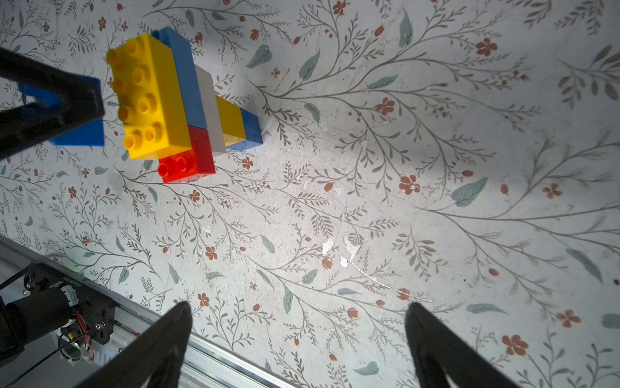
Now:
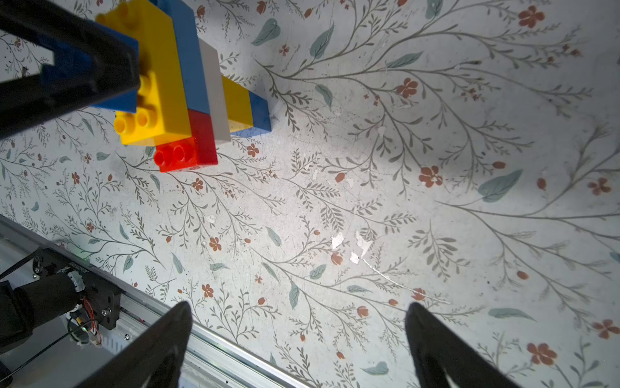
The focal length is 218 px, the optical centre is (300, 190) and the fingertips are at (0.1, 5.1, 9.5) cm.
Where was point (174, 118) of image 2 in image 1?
[176, 133]
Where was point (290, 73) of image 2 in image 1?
[281, 93]
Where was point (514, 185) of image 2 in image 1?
[482, 191]
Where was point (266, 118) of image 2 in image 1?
[257, 132]
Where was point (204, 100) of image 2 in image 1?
[202, 117]
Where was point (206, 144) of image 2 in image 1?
[205, 155]
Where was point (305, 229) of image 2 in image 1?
[298, 236]
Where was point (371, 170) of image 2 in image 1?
[357, 180]
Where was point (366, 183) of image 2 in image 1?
[352, 192]
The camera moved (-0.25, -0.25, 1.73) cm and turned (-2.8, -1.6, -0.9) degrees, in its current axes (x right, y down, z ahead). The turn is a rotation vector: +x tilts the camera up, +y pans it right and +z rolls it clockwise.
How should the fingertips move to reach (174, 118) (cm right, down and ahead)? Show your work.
Same point in image 1: (176, 133)
Lens distortion: small
With the camera's turn undone = (176, 133) rotated by (2.8, 1.6, 0.9) degrees = (183, 121)
Parallax in x = 183 - 174 = 9 px, too small to triangulate
Estimated depth: about 11.9 cm
Right of the camera: about -6.9 cm
Down from the camera: about -3.6 cm
Offset = (right, down, depth) - fingertips = (-6.9, -3.6, 11.9) - (0.1, 5.1, 9.5) = (-7.0, -8.7, 2.4) cm
Between the fingers? no
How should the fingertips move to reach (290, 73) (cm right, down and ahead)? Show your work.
Same point in image 1: (281, 93)
Lens distortion: small
With the camera's turn undone = (281, 93) rotated by (2.8, 1.6, 0.9) degrees = (288, 80)
Parallax in y = 80 - 73 = 7 px, too small to triangulate
Estimated depth: about 22.4 cm
Right of the camera: about -1.0 cm
Down from the camera: about -11.1 cm
Offset = (right, down, depth) - fingertips = (-1.0, -11.1, 22.4) - (0.1, 5.1, 9.5) = (-1.1, -16.2, 12.9) cm
Between the fingers? no
